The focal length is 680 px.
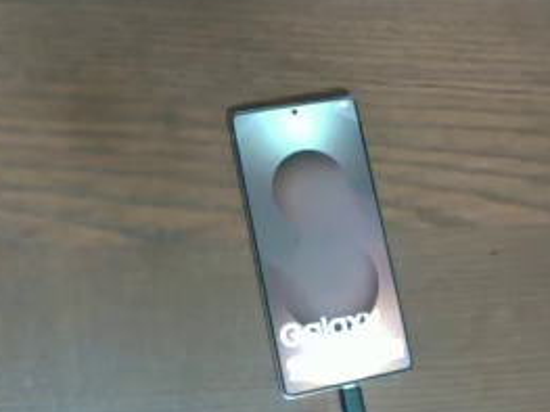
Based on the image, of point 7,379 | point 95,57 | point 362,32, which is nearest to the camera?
point 7,379

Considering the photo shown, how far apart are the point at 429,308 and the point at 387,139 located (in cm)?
10.4

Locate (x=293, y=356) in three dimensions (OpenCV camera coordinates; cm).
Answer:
(1.0, 8.2, 37.3)

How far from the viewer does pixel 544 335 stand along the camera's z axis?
16.31 inches

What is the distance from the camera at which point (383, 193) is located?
40.8cm

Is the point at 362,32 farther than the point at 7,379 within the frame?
Yes

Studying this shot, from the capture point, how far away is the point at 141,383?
0.361 m

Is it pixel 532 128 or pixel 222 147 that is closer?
pixel 222 147

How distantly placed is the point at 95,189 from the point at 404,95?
7.68 inches

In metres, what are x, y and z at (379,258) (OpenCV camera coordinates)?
(0.059, 0.030, 0.390)

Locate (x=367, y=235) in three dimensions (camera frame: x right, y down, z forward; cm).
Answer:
(5.2, 1.7, 39.1)

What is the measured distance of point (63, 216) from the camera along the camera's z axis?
0.367m

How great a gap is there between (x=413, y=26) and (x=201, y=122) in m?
0.151

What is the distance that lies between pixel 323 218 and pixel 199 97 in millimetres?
100

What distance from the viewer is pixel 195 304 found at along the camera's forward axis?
1.228 ft

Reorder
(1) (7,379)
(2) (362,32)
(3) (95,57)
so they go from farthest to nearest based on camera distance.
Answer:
(2) (362,32), (3) (95,57), (1) (7,379)

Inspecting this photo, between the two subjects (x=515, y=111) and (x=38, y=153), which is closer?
(x=38, y=153)

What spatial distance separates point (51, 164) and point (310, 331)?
6.68 inches

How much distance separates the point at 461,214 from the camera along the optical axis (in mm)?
416

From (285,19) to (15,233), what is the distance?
0.201 meters

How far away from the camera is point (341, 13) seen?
422 mm

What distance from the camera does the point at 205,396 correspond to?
1.206 ft

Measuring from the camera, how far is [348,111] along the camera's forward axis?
400 mm
